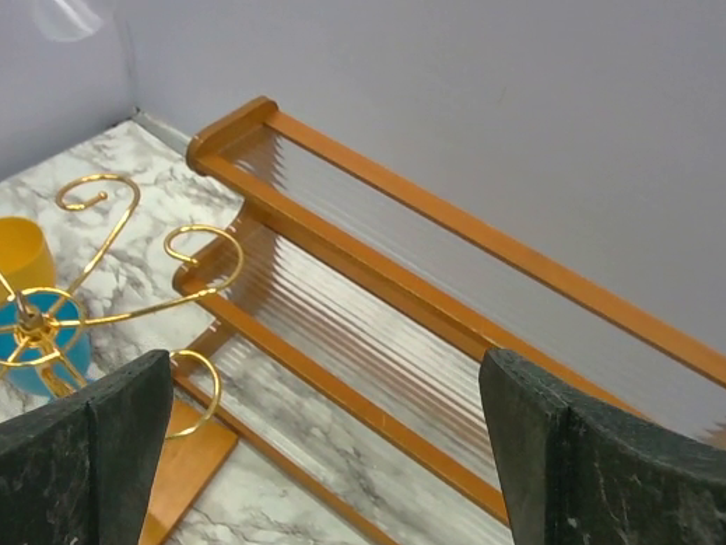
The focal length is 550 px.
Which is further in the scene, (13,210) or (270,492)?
(13,210)

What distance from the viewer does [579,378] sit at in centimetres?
37.7

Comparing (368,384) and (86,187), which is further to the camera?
(86,187)

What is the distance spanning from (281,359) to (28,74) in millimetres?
652

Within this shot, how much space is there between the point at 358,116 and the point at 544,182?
241 mm

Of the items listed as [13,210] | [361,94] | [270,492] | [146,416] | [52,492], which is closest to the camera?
[52,492]

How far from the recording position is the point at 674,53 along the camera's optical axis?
43.0 centimetres

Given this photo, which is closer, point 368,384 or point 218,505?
point 218,505

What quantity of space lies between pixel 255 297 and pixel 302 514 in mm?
269

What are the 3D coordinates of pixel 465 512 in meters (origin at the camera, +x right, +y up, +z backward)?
(0.112, -0.262, -0.594)

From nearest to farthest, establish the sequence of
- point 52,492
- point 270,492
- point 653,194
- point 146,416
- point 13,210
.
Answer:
point 52,492
point 146,416
point 653,194
point 270,492
point 13,210

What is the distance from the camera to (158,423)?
134mm

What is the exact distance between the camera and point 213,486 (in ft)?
1.897

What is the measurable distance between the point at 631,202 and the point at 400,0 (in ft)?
0.972

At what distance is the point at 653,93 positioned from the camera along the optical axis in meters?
0.454

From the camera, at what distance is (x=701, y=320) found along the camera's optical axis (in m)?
0.534

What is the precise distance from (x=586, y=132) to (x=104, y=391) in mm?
496

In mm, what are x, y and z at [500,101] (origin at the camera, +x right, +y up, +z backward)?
(134, 166, -546)

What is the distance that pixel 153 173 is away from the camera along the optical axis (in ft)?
2.881

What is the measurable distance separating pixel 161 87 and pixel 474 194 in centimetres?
59.6

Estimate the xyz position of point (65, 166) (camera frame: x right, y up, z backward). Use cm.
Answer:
(-47.3, 16.8, -86.5)

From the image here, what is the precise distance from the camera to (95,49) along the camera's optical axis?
0.888 meters

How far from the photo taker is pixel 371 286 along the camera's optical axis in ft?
1.884
